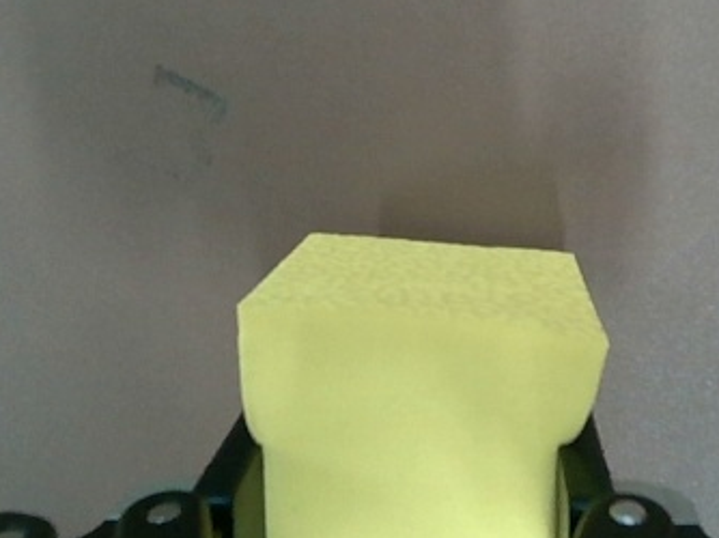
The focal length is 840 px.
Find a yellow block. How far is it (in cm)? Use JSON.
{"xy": [423, 377], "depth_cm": 13.3}
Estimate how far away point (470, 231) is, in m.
0.20
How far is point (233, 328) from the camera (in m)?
0.21
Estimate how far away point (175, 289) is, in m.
0.21
